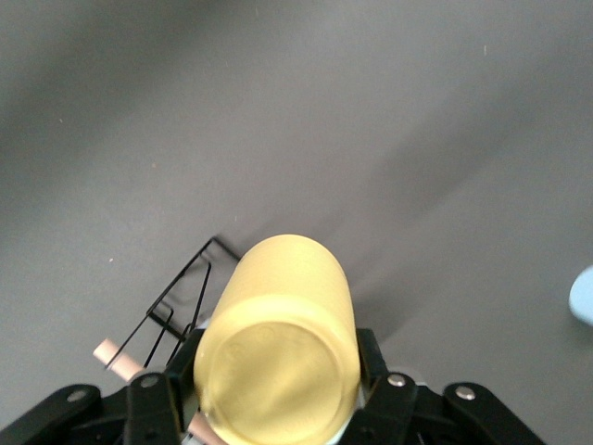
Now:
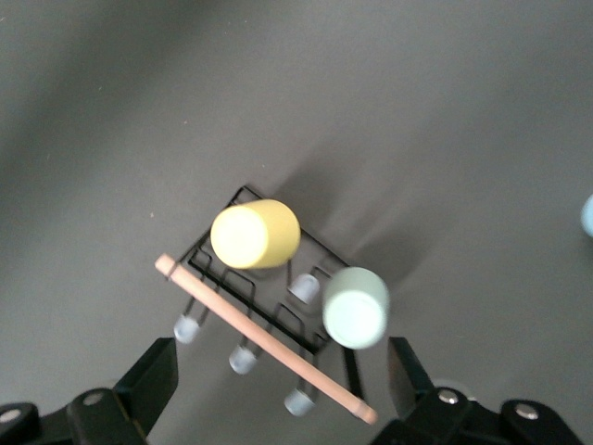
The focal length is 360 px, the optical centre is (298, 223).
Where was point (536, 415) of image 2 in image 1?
on the gripper
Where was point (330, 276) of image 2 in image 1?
hidden
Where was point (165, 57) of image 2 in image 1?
[136, 94]
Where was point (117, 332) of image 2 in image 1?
[64, 380]
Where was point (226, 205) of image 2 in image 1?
[193, 256]
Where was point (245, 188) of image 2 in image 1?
[214, 240]
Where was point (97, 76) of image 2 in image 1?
[59, 107]
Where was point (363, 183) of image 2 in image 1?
[343, 244]
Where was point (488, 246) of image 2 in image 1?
[469, 318]
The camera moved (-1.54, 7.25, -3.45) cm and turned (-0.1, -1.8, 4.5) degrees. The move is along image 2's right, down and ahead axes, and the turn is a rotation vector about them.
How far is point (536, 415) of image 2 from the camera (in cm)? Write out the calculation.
Match in image 1: it moves with the camera, so can't triangulate
Depth by eye ≈ 9.3 cm
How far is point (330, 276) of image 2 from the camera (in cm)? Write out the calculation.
Match in image 1: hidden, so can't triangulate
Depth by eye ≈ 49.7 cm
